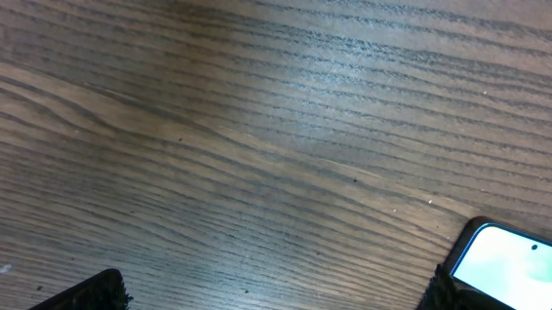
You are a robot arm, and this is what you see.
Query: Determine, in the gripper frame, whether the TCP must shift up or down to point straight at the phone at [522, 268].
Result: Down
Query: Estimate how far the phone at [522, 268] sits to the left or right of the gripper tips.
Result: Right 13.6 cm
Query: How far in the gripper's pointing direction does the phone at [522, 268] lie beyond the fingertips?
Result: 6.5 cm
